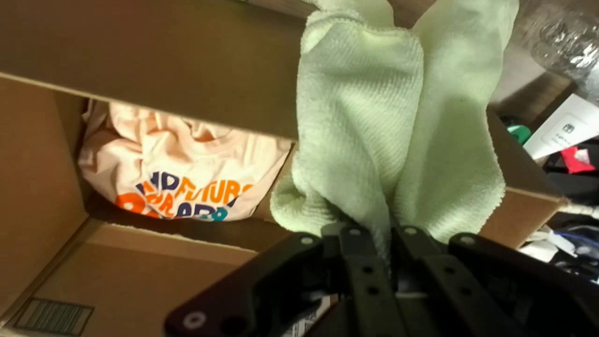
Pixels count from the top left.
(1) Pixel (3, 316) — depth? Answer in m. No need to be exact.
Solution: about 0.39m
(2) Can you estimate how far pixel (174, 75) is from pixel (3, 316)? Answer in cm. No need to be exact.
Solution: about 38cm
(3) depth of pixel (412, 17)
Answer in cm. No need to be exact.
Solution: about 42cm
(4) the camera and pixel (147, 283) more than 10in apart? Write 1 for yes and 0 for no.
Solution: 1
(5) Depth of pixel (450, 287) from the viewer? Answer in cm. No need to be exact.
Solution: about 9cm
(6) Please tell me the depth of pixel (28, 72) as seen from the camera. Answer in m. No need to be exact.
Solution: about 0.19m
